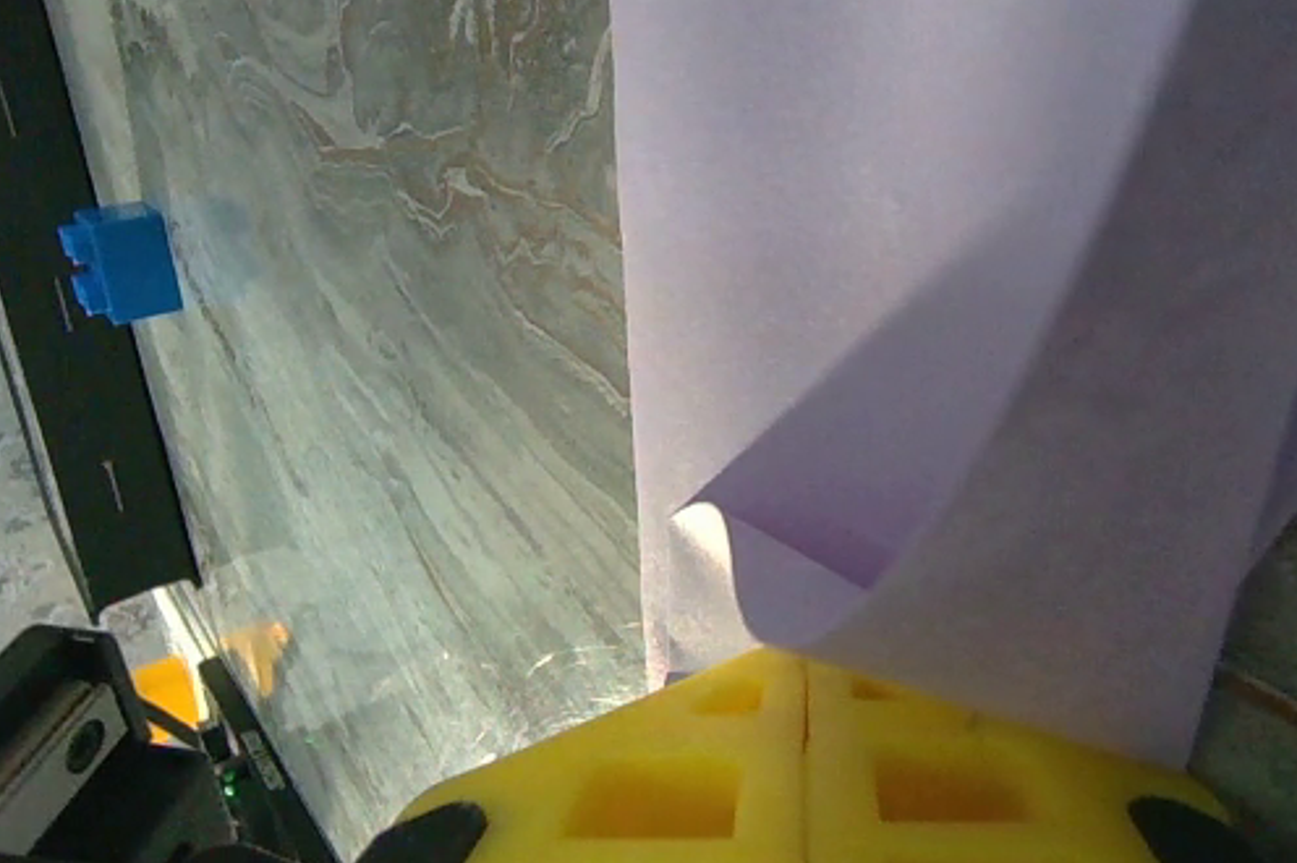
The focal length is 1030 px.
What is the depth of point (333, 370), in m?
0.205
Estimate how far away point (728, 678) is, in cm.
8.2
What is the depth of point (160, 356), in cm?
39.3
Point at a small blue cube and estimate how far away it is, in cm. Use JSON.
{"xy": [118, 244], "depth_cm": 31.1}
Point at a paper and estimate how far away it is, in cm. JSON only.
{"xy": [1052, 210], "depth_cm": 6.4}
